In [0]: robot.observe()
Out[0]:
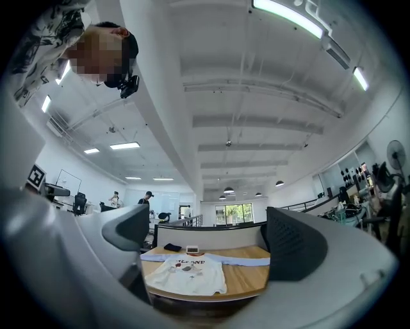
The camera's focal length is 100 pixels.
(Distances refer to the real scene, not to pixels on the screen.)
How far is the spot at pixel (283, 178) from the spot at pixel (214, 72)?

approx. 7.29 metres

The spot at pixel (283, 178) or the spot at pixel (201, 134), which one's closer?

the spot at pixel (201, 134)

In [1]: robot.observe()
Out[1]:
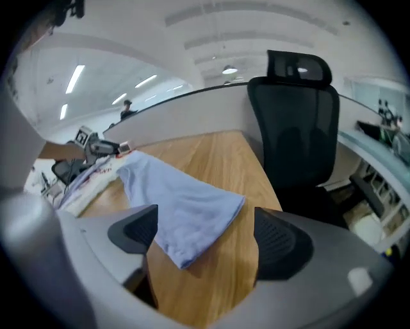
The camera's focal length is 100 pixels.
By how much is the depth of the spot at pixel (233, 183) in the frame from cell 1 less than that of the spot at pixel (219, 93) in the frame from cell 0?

1.86 metres

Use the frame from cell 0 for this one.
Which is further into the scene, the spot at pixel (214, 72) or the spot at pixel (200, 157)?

the spot at pixel (200, 157)

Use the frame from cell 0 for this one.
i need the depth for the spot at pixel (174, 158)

approx. 1.82 metres

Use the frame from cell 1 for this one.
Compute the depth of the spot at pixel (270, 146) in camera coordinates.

approx. 0.39 metres

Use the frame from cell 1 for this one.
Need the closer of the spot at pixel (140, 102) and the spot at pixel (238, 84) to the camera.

the spot at pixel (238, 84)

